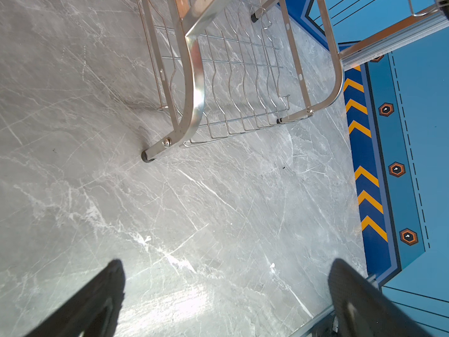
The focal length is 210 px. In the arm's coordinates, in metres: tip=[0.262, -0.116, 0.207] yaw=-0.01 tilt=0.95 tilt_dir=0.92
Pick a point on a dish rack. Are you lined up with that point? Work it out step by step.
Dish rack: pixel (214, 50)
Where the gripper would land if it went straight down: (114, 234)
Offset right in the image ≈ 0.132 m
Offset up in the image ≈ 0.287 m
Image right, in the arm's axes = (cos(yaw), sin(yaw)) = (cos(-0.01), sin(-0.01)) = (1.000, -0.010)
Image up, in the arm's axes = (-sin(yaw), cos(yaw)) = (0.010, 1.000)
Move = offset right * image right + offset up * image up = 0.132 * (1.000, -0.010) + 0.287 * (0.010, 1.000) = (0.135, 0.286) m
New position = tip + move = (0.262, -0.116) + (0.135, 0.286) = (0.397, 0.170) m
Length of the move = sqrt(0.135^2 + 0.286^2) = 0.316 m
Lined up (within 0.02 m)? 0.316 >= 0.02, so no
